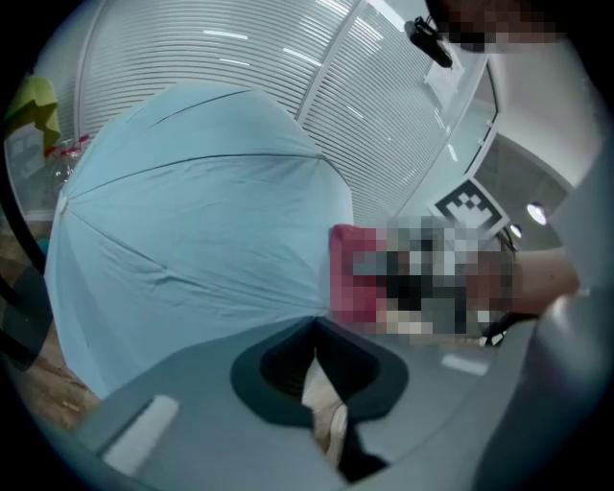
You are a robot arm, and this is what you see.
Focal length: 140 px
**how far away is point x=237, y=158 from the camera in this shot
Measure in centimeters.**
approximately 14.8 centimeters

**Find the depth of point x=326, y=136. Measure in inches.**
approximately 24.0 inches

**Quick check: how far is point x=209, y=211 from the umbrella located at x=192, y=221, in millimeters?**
approximately 19 millimeters

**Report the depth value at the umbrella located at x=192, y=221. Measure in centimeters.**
approximately 11.3 centimeters

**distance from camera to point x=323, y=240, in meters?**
approximately 0.199 meters

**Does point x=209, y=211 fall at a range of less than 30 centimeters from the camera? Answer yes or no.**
yes

